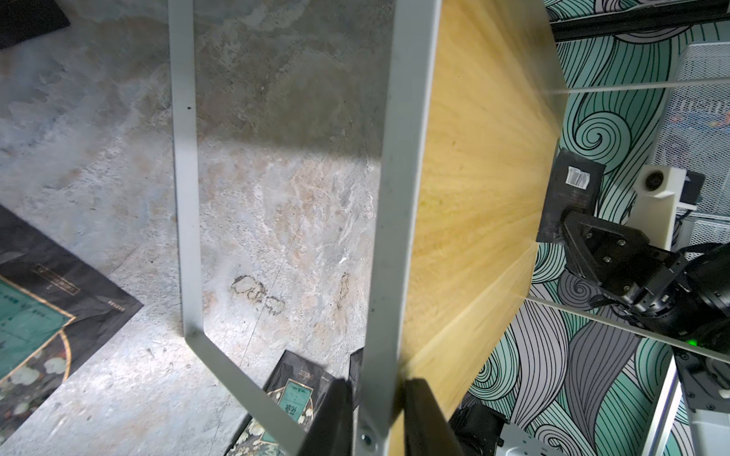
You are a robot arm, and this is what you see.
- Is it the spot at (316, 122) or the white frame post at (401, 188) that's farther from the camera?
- The spot at (316, 122) is the farther one.
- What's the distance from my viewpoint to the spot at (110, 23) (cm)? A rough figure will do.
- 14cm, roughly.
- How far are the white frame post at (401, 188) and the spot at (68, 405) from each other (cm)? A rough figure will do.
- I'd say 21cm.
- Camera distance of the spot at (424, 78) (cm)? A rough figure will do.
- It's roughly 7cm from the lens.
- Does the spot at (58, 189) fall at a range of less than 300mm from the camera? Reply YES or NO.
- YES
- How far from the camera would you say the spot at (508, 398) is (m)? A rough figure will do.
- Approximately 0.79m.
